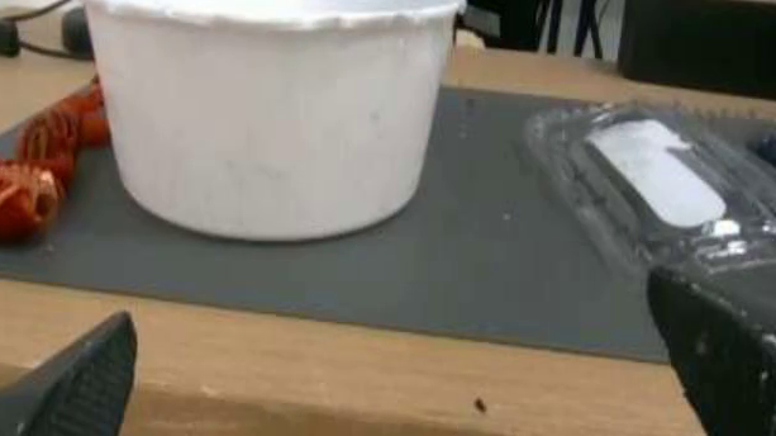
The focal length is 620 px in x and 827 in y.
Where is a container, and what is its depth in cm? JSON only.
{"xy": [271, 84], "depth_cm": 27.9}
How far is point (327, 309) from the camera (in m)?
0.273
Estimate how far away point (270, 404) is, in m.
0.226
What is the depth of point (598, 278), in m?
0.310
